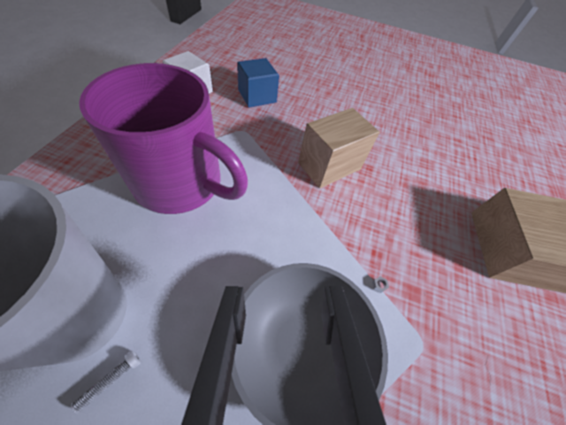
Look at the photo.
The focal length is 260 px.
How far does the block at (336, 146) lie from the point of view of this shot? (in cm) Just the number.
20.4

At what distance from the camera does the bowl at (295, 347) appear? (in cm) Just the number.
16.2

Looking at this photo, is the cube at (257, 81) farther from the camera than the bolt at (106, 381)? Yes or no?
yes

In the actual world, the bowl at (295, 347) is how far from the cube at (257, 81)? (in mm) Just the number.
246

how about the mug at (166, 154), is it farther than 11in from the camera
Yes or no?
no

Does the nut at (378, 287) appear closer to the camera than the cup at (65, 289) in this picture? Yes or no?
no

